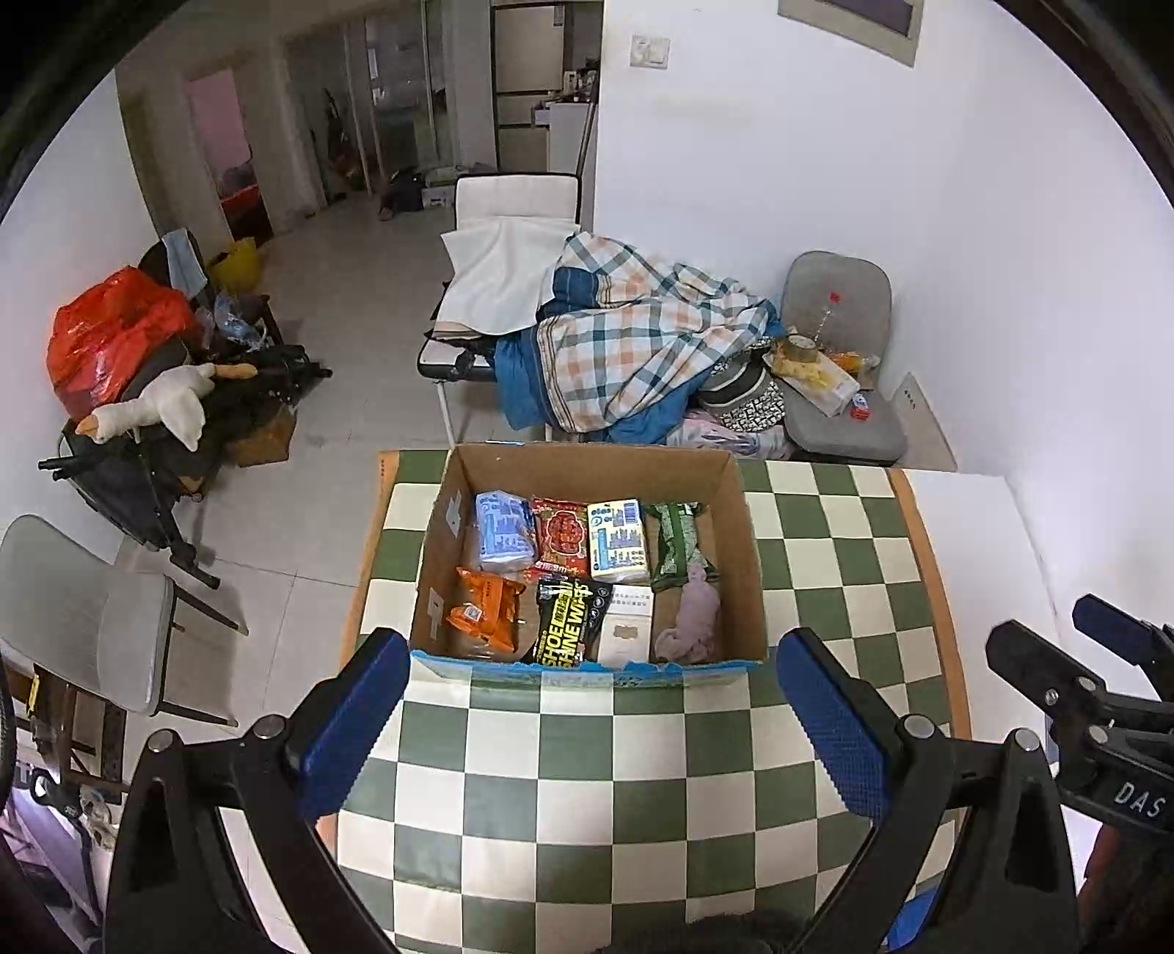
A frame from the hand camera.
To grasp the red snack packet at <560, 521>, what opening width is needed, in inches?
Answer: 2.3
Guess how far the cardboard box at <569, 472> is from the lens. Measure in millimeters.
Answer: 529
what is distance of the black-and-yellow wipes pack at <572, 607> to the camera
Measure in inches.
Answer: 18.3
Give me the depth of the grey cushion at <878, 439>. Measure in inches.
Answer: 41.3
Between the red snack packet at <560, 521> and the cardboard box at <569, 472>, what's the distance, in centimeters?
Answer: 5.9
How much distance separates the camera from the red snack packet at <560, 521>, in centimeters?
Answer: 52.8
